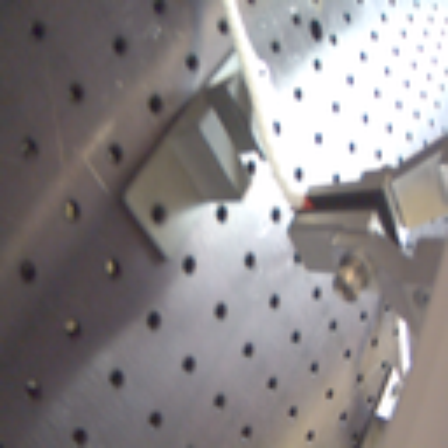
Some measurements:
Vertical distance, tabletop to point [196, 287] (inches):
0.0
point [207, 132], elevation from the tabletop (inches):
1.1
